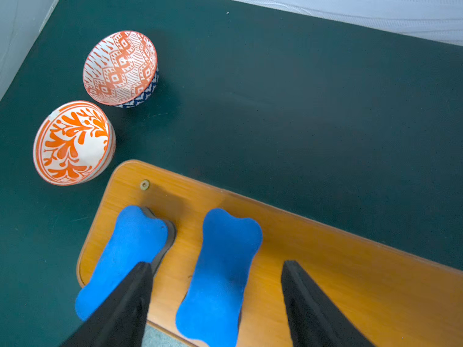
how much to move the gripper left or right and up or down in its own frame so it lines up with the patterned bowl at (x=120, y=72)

0.159m to the left, then 0.056m up

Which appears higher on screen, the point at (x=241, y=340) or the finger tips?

the finger tips

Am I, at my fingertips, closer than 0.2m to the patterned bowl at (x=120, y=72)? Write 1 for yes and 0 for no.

0

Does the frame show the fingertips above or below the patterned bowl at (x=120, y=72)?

below

